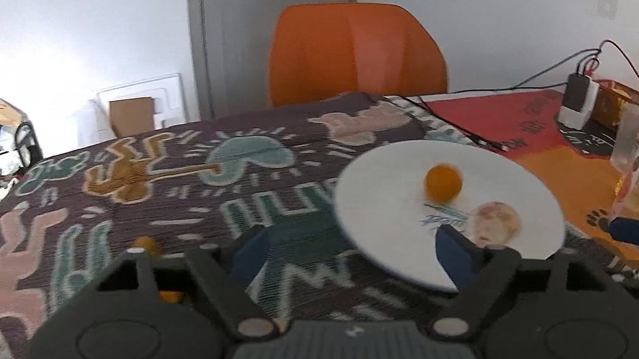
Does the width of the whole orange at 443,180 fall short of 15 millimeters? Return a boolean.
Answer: false
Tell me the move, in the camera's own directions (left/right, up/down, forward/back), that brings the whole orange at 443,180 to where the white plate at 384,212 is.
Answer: 56 millimeters left, then 28 millimeters down, then 6 millimeters back
